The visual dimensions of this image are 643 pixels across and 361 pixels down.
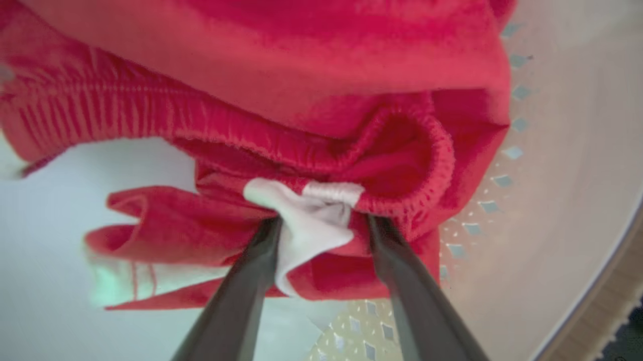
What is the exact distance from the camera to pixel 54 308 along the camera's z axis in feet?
0.377

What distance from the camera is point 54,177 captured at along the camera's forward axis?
4.09 inches
